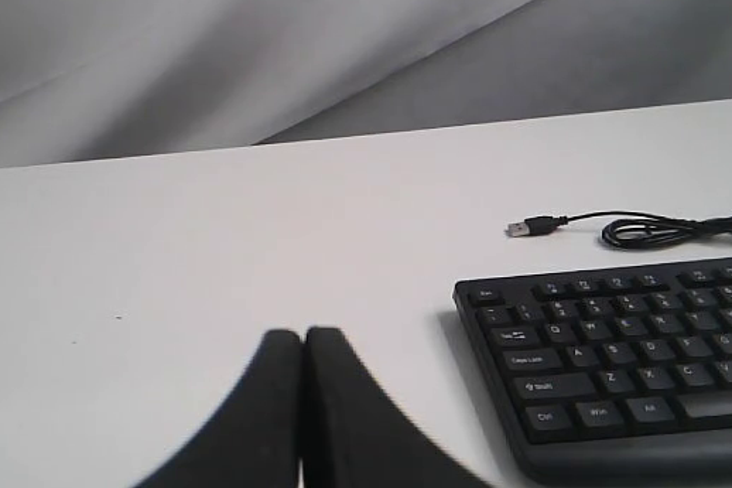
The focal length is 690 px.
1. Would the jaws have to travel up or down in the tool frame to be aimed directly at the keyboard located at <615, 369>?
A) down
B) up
A
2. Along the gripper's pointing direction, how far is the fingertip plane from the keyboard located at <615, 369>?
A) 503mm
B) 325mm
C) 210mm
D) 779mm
C
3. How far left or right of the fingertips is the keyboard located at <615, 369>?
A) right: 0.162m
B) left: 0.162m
A
